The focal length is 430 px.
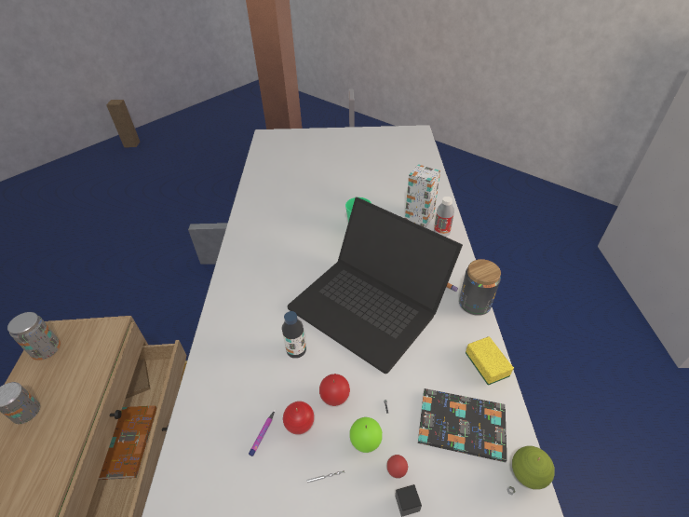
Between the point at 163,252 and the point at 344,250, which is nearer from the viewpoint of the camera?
the point at 344,250

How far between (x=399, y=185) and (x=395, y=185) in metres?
0.018

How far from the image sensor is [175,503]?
839 millimetres

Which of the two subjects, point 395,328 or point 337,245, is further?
point 337,245

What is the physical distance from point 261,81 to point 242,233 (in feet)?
4.633

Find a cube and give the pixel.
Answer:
[408, 500]

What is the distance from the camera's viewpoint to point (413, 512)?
811 mm

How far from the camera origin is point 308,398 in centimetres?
99.1

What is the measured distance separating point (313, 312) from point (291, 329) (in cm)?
16.5

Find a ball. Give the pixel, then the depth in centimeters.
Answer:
(397,466), 83.7 centimeters

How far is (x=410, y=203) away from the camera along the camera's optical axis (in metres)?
1.391

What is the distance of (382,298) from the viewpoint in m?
1.187

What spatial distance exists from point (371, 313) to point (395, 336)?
0.096 m

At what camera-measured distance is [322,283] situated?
48.61 inches

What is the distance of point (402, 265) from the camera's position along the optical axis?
3.845ft

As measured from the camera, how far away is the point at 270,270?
1295 mm

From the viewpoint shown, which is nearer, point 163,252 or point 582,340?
point 582,340

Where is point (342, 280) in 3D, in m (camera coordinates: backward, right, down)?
(-1.241, -0.007, 0.065)

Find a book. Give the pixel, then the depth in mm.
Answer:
(464,425), 922 mm

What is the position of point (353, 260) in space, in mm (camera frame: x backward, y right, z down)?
(-1266, 26, 5)

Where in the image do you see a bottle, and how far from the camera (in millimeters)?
(444, 217), 1332 millimeters
